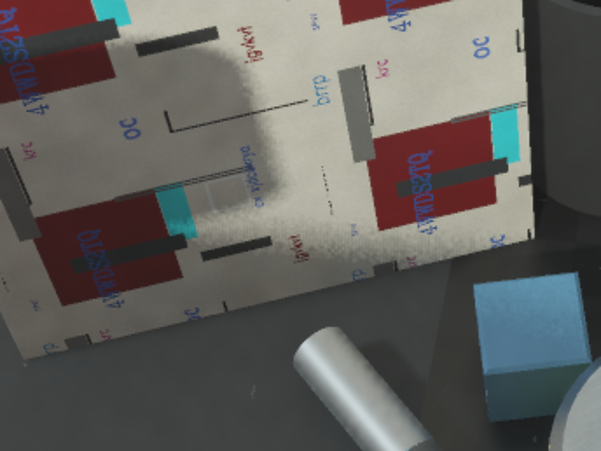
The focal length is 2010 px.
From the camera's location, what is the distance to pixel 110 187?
22.38 inches

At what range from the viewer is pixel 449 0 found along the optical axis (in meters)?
0.531

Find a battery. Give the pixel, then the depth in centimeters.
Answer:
(381, 423), 58.2 centimeters

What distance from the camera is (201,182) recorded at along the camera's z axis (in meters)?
0.575

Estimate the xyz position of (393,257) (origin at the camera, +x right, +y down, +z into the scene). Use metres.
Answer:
(0.029, 0.010, 0.625)

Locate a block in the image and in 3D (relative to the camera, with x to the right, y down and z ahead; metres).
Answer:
(530, 343), at (0.066, 0.034, 0.576)

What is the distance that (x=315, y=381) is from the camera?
59.8 cm

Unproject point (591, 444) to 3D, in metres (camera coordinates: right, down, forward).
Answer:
(0.080, 0.061, 0.551)

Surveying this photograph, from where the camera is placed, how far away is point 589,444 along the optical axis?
0.551 meters

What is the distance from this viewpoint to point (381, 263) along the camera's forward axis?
2.054 feet

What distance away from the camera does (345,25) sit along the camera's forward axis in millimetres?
531

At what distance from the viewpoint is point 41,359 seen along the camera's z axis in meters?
0.632
